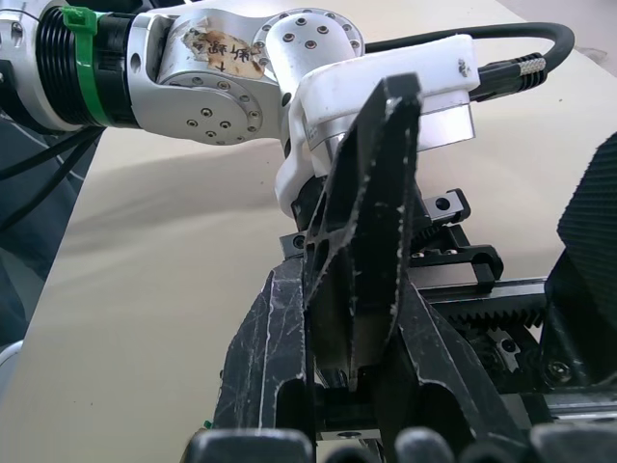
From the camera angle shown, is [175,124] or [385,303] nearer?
[385,303]

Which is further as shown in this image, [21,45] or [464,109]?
[21,45]

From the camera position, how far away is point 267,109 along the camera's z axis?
0.622 ft

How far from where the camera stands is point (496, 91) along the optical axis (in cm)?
11.2

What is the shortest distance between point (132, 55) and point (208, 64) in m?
0.04

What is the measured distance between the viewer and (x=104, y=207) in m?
0.26

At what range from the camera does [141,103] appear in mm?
185

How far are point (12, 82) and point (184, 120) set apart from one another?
80 millimetres

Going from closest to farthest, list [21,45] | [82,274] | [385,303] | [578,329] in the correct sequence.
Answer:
1. [385,303]
2. [578,329]
3. [21,45]
4. [82,274]

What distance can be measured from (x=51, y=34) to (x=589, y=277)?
0.22 m

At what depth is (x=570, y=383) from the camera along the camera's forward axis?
8.8 centimetres

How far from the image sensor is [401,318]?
0.07 metres

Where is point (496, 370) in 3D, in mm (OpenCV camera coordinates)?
(49, 37, 99)

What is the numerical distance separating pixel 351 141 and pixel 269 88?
0.429ft

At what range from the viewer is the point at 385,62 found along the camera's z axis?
0.09m

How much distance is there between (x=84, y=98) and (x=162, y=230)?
3.39 inches

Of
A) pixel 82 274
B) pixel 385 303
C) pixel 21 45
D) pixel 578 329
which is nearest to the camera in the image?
pixel 385 303

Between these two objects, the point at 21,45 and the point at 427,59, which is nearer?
the point at 427,59

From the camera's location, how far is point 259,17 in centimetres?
19.1

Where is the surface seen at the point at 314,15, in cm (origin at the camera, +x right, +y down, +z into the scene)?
(0.2, -10.5, 18.2)

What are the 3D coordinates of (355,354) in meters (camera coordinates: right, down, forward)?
(0.008, 0.022, 0.068)

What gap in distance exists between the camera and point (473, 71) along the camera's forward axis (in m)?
0.09

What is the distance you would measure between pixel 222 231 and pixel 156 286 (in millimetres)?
49
